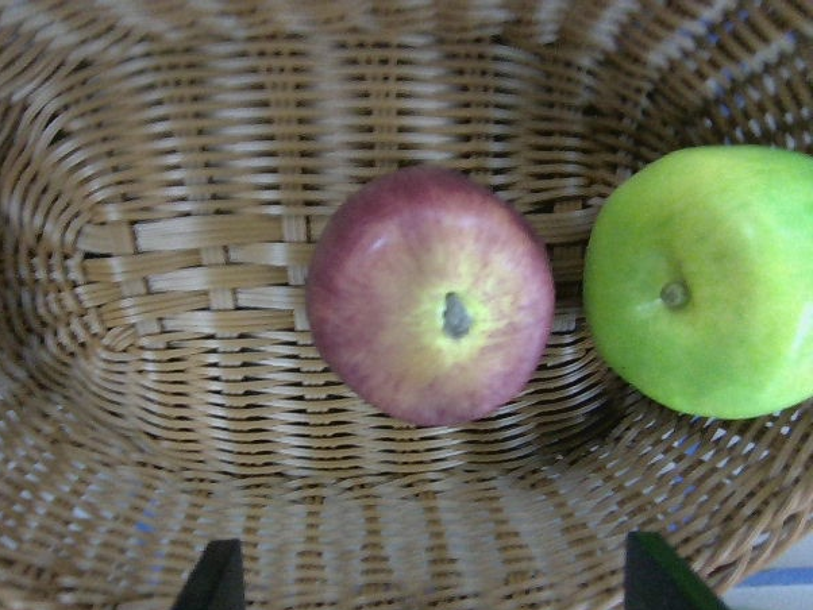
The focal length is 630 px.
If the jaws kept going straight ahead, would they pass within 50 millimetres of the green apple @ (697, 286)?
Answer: no
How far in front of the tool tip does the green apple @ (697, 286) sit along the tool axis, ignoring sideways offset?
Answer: 2.3 centimetres from the fingertips.
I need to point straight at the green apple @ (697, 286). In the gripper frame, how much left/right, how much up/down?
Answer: Go 7.6 centimetres to the right and 6.6 centimetres up.
